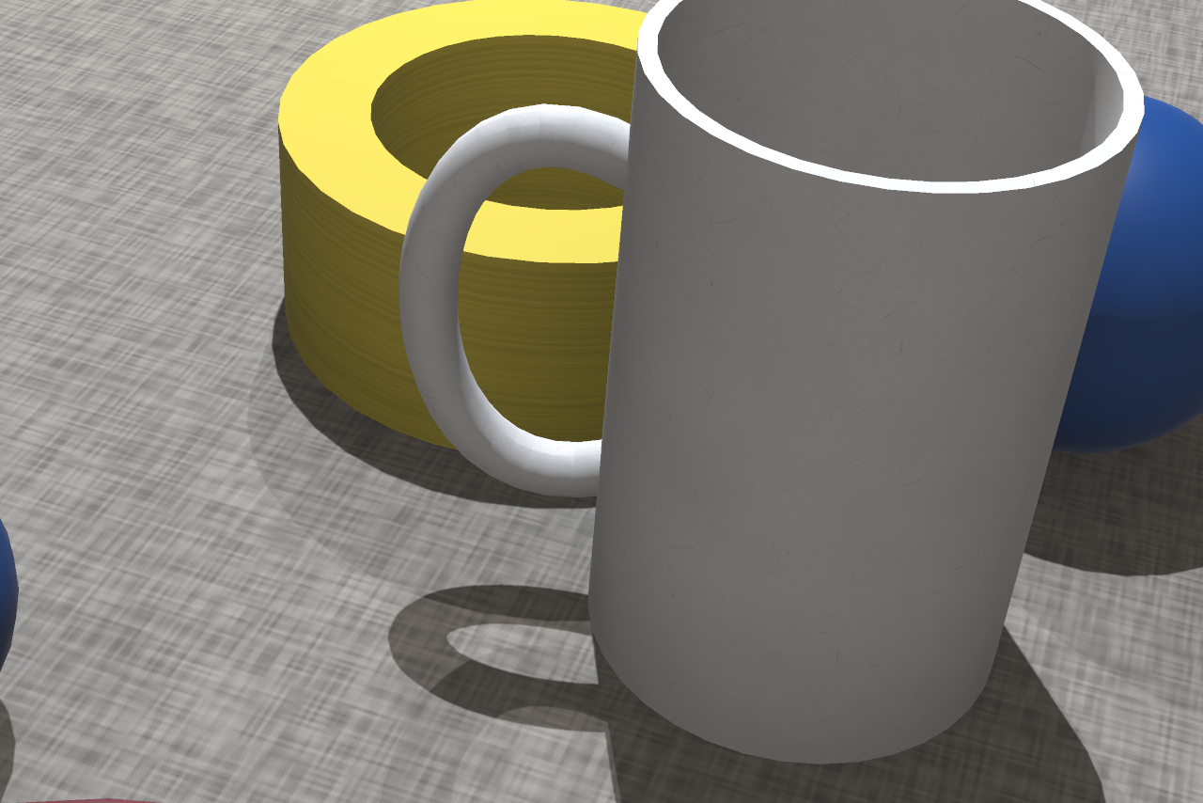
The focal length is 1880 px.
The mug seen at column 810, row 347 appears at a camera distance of 27.1 centimetres.
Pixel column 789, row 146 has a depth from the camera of 33.1 centimetres.
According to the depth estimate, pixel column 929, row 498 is 28.8 centimetres from the camera.
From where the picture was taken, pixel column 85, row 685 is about 32.4 centimetres away.
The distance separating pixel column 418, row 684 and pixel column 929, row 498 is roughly 9.9 centimetres.
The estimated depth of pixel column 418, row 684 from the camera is 33.0 centimetres.
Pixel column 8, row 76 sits 49.4 centimetres from the camera.
